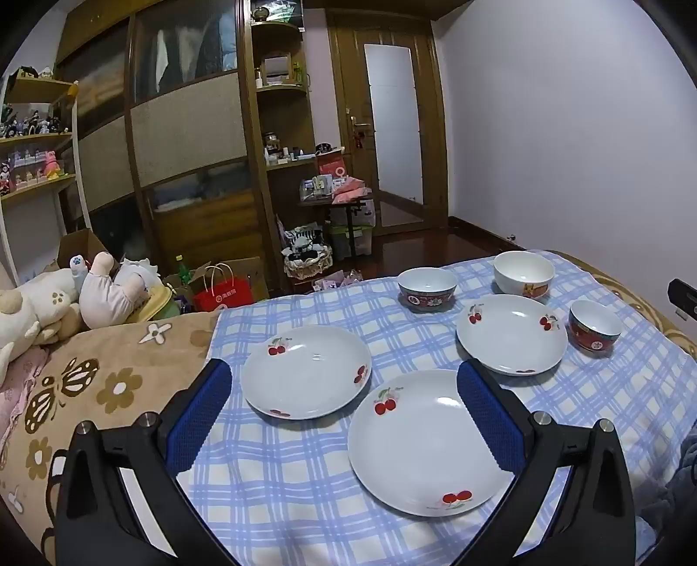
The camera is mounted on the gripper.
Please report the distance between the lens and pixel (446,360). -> 14.0 inches
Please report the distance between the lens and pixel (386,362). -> 14.7 inches
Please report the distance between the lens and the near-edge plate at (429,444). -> 9.7 inches
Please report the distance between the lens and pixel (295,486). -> 8.6 inches
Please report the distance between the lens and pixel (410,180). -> 82.2 inches
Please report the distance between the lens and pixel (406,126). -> 73.6 inches
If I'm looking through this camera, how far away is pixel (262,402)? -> 12.7 inches
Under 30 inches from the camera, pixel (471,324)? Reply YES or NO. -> YES
